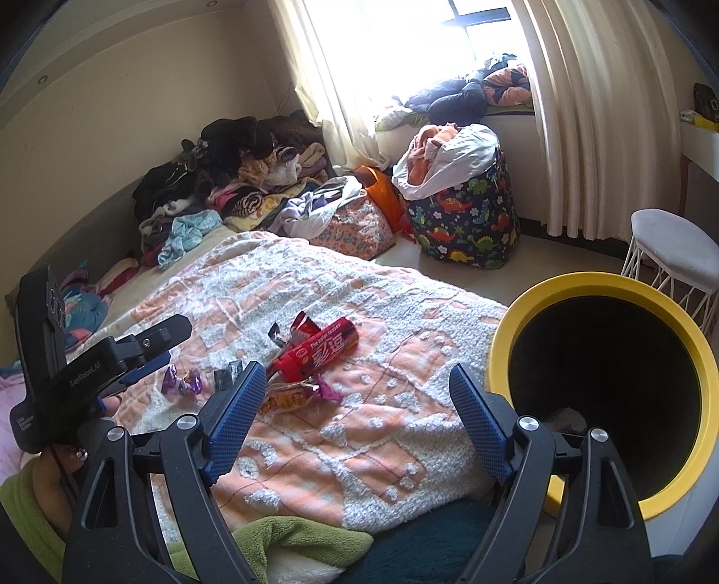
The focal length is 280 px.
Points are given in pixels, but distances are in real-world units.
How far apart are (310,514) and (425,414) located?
12.6cm

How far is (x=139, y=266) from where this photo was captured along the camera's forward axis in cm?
142.8

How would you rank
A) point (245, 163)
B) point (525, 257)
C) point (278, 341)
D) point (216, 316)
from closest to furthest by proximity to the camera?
point (278, 341)
point (216, 316)
point (525, 257)
point (245, 163)

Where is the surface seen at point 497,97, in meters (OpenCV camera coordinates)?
(0.651, -0.923, 0.920)

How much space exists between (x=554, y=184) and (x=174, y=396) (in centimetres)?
132.3

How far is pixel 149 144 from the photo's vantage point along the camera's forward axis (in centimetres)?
154.6

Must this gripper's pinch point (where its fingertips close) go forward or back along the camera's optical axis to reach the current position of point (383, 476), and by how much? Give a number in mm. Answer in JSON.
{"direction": "forward", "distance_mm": 50}

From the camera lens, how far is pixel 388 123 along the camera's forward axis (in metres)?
1.47

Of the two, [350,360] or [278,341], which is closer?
[350,360]

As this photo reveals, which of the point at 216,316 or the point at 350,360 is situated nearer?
the point at 350,360

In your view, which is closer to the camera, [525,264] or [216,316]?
[216,316]

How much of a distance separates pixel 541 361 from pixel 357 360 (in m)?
0.21

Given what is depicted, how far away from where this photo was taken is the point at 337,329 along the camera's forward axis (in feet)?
0.93

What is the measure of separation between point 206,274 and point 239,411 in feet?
2.25

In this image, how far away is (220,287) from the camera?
1.801ft

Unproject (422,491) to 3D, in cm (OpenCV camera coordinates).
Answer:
(5.1, 15.5, 17.3)

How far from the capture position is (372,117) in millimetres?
1494

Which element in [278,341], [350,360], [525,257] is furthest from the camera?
[525,257]

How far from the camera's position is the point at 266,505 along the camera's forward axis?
6.28 inches

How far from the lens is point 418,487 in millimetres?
175

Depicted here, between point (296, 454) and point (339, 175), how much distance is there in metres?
1.80

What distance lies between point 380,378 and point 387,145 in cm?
169.8

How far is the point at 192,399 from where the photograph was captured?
0.28 m

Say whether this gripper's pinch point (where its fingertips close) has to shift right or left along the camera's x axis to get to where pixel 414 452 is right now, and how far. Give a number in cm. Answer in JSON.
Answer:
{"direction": "right", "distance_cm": 4.5}

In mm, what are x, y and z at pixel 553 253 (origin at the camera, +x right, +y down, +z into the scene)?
(928, -198, 1057)

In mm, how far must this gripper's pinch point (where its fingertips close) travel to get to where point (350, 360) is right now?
159

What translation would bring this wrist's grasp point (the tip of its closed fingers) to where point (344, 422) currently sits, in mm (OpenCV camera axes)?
(-13, 72, 88)
